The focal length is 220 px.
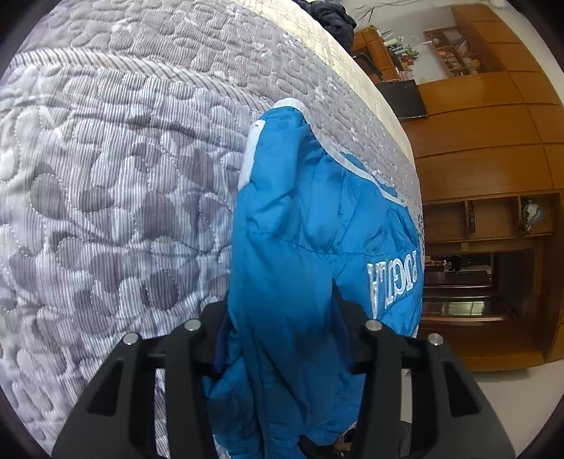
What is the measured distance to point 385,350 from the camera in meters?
0.061

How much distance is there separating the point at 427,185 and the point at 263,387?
177.6 cm

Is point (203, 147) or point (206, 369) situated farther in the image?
point (203, 147)

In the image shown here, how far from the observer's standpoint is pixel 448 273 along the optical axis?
289.0cm

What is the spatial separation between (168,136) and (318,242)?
0.377ft

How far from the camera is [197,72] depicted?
11.9cm

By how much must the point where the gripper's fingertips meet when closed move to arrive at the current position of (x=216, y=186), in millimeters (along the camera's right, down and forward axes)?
(-42, -64, 2)

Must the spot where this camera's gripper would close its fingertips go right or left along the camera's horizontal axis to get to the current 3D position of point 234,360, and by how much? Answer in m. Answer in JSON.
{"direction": "left", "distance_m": 0.024}

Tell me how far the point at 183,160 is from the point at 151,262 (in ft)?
0.205

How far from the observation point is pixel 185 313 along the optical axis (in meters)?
0.111

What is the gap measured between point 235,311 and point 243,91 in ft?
0.531

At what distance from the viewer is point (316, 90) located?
0.228 metres

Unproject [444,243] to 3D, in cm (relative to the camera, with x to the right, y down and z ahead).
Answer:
(142.0, 10.1, 151.5)

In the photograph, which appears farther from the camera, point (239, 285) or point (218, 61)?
point (218, 61)

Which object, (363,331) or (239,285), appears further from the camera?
(239,285)

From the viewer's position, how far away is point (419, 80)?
1775mm

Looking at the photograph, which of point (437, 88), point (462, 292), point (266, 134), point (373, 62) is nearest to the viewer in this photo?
point (266, 134)

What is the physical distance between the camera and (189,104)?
0.117m

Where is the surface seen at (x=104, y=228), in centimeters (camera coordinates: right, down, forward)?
(-9.1, -0.2, 8.2)

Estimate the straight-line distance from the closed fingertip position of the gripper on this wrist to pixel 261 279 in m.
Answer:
0.030

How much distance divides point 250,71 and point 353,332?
0.207m

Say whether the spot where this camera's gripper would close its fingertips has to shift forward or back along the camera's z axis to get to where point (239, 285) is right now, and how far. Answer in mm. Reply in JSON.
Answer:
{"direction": "back", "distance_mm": 30}

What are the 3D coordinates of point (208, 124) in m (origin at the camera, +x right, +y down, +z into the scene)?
(-0.050, -0.073, 0.128)

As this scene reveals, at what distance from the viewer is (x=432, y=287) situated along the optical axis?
2971mm

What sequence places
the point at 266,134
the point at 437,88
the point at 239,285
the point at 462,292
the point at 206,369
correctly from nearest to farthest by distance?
the point at 206,369, the point at 239,285, the point at 266,134, the point at 437,88, the point at 462,292

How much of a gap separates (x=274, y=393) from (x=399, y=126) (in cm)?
82.5

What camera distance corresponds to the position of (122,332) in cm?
8.2
